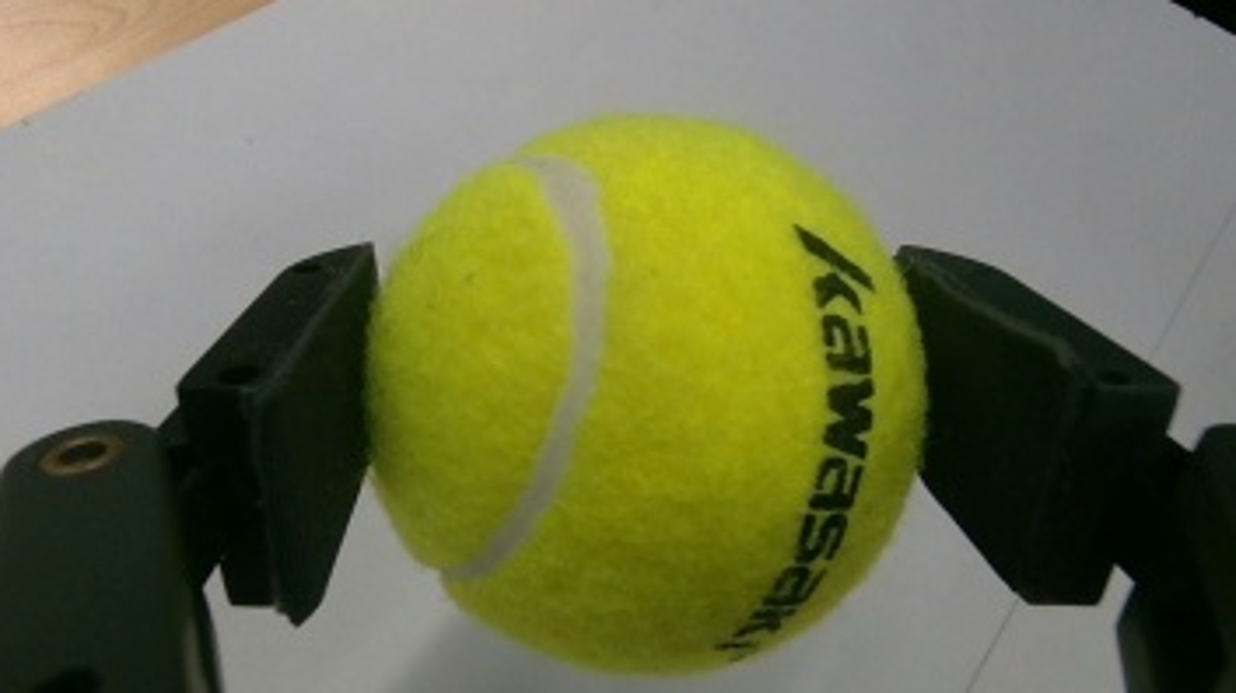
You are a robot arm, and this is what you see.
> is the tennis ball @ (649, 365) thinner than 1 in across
No.
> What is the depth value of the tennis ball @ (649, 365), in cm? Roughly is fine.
8 cm.
